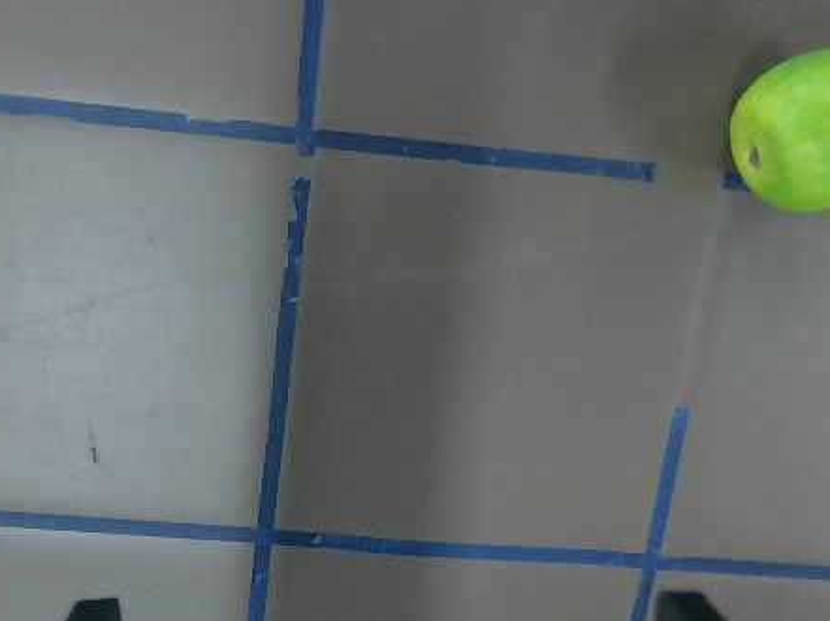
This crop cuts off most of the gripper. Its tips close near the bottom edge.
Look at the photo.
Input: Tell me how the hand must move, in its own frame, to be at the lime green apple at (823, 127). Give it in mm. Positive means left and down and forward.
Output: (-229, -111, +274)
